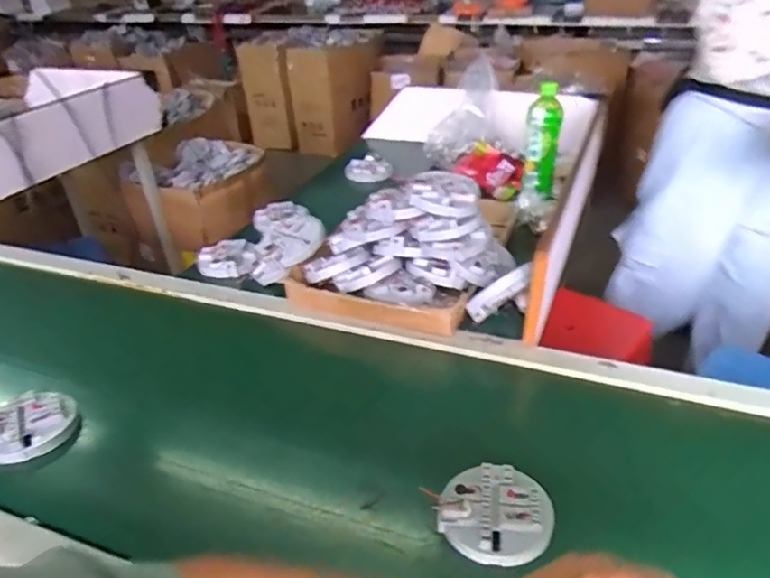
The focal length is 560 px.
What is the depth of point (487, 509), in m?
0.51
